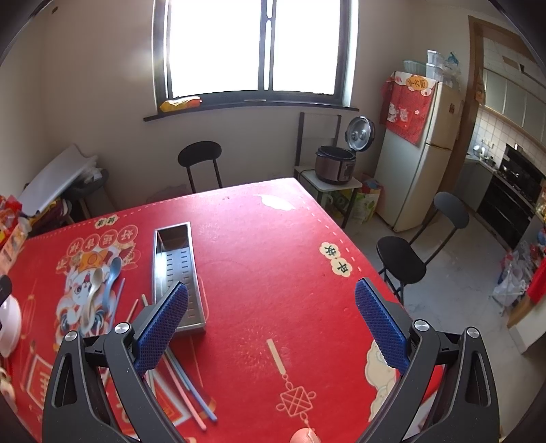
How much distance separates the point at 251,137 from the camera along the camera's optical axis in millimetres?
1332

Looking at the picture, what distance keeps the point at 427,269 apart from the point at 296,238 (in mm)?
1543

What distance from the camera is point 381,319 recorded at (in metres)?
0.080

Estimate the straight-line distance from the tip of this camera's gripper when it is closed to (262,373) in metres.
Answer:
0.258

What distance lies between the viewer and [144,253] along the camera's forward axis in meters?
0.473

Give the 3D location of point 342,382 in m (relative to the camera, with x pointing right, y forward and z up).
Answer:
(0.123, 0.267, -0.262)

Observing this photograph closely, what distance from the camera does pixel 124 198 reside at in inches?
47.34

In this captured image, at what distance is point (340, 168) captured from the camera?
127.4 centimetres

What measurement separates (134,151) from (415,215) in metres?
2.269

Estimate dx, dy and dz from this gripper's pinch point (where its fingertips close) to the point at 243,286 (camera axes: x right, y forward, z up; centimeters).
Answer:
(-5.4, 29.3, -8.7)

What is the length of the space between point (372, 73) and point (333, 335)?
185.7 cm

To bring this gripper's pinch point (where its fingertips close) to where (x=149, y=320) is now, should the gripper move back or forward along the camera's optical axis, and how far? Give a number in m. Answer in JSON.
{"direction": "back", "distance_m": 0.054}

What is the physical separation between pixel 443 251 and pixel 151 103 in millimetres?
2649

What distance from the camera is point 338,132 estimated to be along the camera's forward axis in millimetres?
1502

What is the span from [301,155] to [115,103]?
1.377m

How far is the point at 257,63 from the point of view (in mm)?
1121

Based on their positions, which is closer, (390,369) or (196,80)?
(390,369)

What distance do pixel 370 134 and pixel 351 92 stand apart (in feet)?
1.572

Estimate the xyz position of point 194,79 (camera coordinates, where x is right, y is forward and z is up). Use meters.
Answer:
(-0.482, 1.053, 0.950)

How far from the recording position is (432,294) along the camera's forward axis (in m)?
1.192

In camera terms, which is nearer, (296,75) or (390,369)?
(390,369)

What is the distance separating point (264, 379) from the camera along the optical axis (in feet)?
0.912

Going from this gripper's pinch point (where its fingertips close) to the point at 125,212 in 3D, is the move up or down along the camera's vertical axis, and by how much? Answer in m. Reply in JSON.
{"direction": "up", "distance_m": 0.084}

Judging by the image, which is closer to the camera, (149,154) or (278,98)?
(149,154)

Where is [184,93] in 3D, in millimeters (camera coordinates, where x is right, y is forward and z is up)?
(-549, 1093, 868)

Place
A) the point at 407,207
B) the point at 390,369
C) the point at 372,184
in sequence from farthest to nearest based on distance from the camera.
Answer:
the point at 372,184 → the point at 407,207 → the point at 390,369

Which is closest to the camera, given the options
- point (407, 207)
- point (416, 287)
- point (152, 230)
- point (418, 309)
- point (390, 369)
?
point (390, 369)
